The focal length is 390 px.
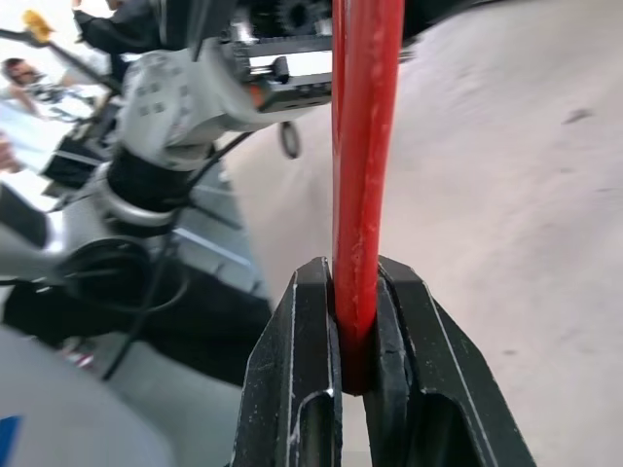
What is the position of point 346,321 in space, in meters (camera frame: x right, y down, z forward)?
(0.007, 0.016, 0.068)

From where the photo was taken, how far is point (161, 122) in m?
0.234

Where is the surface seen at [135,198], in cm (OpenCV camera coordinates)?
(-12.1, -2.5, 27.2)

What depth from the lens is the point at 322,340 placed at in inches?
2.49

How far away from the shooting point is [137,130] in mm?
241

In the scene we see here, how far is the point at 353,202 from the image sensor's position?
0.197 feet

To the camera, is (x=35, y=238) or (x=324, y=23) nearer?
(x=324, y=23)

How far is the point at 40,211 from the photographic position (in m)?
0.261

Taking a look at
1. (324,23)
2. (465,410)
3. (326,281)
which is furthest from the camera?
(324,23)

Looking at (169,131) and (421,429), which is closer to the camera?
(421,429)

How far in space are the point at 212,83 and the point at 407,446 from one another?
0.612ft

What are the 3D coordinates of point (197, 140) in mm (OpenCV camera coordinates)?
(-69, -59, 244)

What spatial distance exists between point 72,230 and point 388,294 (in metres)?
0.259

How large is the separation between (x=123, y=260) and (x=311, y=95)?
20.2 cm

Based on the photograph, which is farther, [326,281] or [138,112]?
[138,112]

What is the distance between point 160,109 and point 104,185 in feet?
0.257

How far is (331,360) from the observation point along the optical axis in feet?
0.199

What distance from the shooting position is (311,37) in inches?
5.42

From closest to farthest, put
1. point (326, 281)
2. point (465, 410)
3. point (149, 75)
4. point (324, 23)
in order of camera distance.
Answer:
point (465, 410)
point (326, 281)
point (324, 23)
point (149, 75)

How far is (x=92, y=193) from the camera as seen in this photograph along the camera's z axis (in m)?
0.276

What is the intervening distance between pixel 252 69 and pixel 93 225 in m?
0.194

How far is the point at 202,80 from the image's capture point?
204 mm

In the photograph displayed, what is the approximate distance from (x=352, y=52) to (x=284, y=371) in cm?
4.9
